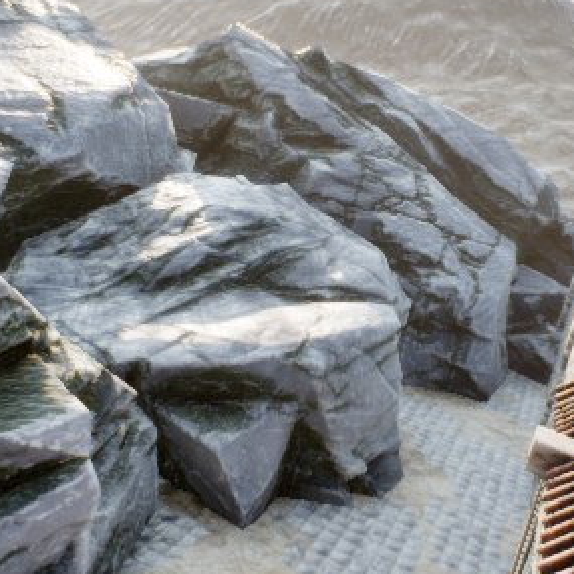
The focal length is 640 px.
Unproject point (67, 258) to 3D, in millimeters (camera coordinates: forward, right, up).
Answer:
(10688, -3340, 523)

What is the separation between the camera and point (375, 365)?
397 inches

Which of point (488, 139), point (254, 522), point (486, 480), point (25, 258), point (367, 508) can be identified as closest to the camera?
point (254, 522)

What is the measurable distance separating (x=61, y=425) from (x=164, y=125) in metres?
10.2

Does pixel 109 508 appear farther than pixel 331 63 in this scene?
No

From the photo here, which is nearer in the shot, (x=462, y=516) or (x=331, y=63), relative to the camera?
(x=462, y=516)

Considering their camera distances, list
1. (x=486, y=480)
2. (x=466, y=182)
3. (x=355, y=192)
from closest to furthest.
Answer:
(x=486, y=480)
(x=355, y=192)
(x=466, y=182)

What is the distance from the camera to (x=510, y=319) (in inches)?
717

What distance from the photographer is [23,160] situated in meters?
9.73

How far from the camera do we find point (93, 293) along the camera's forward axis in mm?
10178

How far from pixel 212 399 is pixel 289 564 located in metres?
2.18

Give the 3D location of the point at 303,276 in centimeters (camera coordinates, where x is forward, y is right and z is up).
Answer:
(1161, 35, 24)

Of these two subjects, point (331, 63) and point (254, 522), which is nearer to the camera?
point (254, 522)

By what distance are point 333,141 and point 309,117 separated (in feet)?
3.25

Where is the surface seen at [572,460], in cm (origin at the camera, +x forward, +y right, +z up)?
(482, 218, -129)

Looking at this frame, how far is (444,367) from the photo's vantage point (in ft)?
48.9

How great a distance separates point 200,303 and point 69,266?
2104 millimetres

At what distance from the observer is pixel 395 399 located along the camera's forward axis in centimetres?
1055

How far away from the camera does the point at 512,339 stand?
58.3ft

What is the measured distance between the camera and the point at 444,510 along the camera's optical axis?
1005cm

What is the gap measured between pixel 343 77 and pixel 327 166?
535cm

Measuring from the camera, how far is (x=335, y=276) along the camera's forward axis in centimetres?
1175

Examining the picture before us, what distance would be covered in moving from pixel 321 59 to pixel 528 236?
8.70m
